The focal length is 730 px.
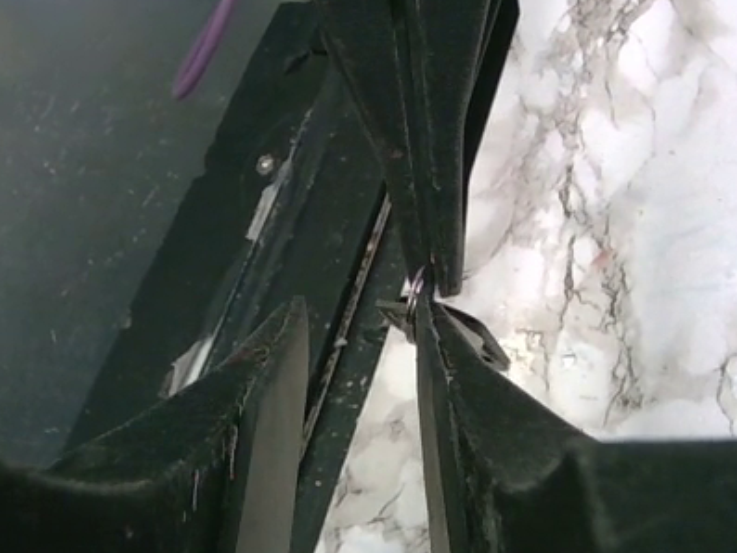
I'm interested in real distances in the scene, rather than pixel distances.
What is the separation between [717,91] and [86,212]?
0.37 meters

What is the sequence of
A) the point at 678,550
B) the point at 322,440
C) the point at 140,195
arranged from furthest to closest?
the point at 140,195
the point at 322,440
the point at 678,550

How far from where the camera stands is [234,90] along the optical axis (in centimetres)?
46.8

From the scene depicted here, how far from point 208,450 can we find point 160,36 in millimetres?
503

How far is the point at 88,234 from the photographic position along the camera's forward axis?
453 millimetres

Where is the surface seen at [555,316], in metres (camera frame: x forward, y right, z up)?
(0.326, 0.084, -0.018)

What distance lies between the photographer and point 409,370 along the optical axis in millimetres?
339

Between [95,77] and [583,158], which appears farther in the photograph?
[95,77]

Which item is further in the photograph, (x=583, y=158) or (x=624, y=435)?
(x=583, y=158)

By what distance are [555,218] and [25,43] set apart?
467 mm

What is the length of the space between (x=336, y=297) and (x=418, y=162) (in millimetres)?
229

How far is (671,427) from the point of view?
28.8 centimetres

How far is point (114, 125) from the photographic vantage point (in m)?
0.49

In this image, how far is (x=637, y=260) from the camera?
0.32 meters

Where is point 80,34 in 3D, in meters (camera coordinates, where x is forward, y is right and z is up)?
(0.563, -0.225, 0.190)

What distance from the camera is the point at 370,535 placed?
1.023 feet

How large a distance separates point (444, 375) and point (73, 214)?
0.42 m

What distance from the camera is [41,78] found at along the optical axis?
1.810 ft

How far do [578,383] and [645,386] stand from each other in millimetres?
27

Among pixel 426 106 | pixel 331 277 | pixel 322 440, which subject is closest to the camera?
pixel 426 106

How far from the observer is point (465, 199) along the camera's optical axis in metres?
0.17

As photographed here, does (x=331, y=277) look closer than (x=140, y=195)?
Yes

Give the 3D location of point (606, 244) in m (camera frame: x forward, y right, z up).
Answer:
(0.333, 0.110, 0.015)
